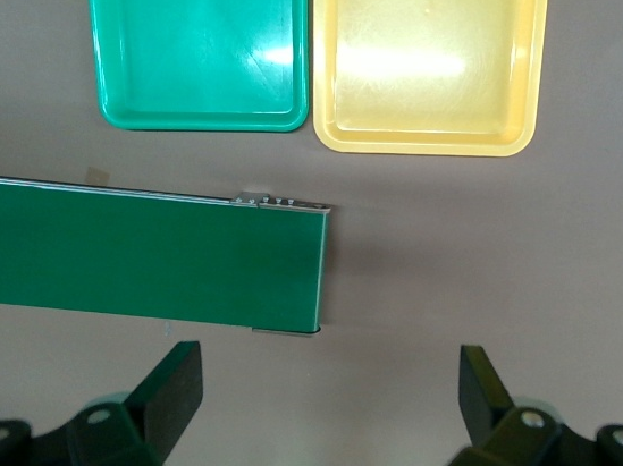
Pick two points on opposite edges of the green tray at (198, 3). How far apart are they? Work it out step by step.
Physical span ≈ 24.9 cm
Edges: (93, 26), (306, 26)
Span in pixels = 306 − 93 = 213 px
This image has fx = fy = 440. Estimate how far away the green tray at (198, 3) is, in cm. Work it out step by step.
Depth = focal length × physical span / span in pixels = 440 × 24.9 / 213 = 51.4 cm
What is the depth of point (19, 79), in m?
0.544
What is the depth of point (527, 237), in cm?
57.6
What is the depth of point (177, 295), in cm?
52.1
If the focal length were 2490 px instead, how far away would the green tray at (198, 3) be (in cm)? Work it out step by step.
Depth = focal length × physical span / span in pixels = 2490 × 24.9 / 213 = 291.1 cm
